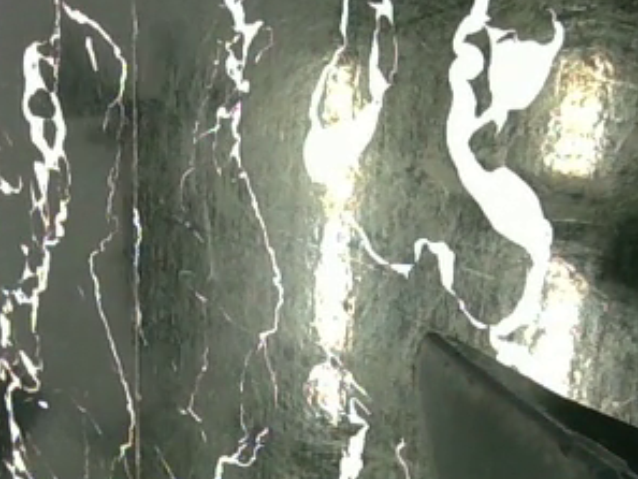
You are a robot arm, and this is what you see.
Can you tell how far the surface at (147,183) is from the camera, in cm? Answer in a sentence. The z-distance from the camera to the surface at (147,183) is 25.5 cm.
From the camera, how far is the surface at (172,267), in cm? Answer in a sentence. The depth of the surface at (172,267) is 25.3 cm.
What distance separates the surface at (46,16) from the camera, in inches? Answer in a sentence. Seen from the camera, the surface at (46,16) lies at a depth of 10.8 in.
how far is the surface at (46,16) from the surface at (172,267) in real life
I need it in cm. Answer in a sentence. The distance of the surface at (172,267) from the surface at (46,16) is about 9.8 cm.
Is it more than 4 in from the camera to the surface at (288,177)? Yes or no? Yes
